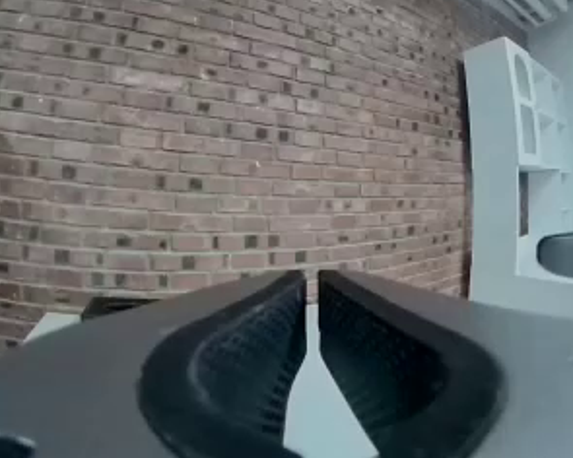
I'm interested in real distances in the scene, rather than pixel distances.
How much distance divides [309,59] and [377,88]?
13.32 inches

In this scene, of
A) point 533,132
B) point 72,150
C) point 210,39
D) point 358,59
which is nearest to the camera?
point 72,150

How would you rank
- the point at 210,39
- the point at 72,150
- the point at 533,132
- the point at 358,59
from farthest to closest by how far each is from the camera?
the point at 533,132, the point at 358,59, the point at 210,39, the point at 72,150

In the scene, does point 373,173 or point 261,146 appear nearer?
point 261,146

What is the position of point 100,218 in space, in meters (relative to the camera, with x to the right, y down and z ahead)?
(-0.524, -0.002, 0.782)

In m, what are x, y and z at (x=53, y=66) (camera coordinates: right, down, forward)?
(-0.693, -0.404, 0.637)

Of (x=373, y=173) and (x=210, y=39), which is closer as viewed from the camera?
(x=210, y=39)

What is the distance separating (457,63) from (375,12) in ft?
2.071

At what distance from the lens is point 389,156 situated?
1154 millimetres

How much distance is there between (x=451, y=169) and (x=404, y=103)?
17.48 inches

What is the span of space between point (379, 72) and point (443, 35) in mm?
622

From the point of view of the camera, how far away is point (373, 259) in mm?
1192

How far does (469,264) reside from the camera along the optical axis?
1.490m

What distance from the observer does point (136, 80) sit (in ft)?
2.427

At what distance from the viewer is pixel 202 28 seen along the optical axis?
77.5 cm

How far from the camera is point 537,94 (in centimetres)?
122.4

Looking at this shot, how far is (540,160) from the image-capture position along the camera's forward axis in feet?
3.908

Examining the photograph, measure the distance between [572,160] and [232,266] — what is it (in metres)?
2.351

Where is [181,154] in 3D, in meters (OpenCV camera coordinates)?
(-0.317, -0.209, 0.838)

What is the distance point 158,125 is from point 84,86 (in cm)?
24.8

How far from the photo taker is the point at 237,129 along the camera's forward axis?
35.00 inches

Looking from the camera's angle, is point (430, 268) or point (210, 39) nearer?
point (210, 39)

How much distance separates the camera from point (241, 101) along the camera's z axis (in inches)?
34.47
